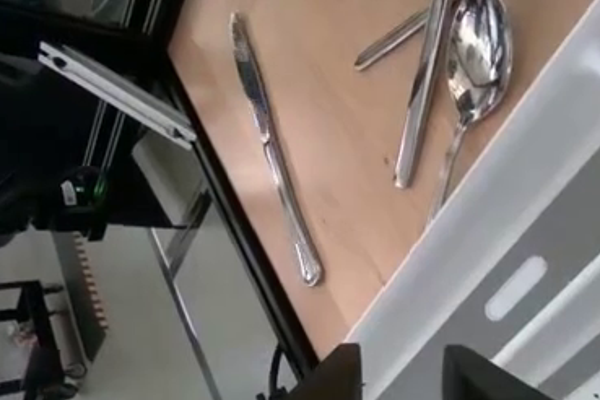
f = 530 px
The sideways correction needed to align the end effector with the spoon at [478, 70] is 2in right.
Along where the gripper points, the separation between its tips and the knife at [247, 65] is 14in.
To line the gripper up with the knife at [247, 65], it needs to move 4in left.
